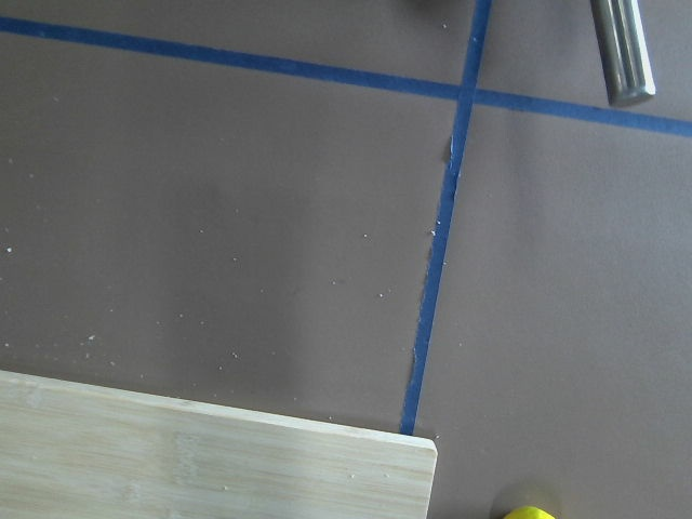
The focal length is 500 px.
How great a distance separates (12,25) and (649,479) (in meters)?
0.545

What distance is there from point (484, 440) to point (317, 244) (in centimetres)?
18.3

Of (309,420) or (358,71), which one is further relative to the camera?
(309,420)

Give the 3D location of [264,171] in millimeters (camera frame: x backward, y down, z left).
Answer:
(-341, -59, 57)

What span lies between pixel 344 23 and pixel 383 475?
1.007 feet

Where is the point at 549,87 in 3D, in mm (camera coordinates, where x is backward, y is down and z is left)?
(-332, -114, -135)

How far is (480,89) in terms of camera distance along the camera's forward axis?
1.093 feet

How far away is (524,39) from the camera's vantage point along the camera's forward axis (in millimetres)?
330

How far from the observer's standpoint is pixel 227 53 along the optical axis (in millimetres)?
334

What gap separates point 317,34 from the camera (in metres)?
0.332

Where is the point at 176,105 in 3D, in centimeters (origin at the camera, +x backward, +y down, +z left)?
(-33.8, -10.3, 11.5)

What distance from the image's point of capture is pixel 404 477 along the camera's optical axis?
345 millimetres

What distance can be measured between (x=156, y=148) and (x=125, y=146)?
0.069 ft

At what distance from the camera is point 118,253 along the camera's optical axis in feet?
1.143

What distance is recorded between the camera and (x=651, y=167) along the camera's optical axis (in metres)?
0.336

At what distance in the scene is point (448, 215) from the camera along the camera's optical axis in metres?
0.341

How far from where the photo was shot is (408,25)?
0.330 m

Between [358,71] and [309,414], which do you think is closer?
[358,71]

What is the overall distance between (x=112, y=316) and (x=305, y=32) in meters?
0.236

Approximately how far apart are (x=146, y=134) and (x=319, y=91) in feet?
0.398
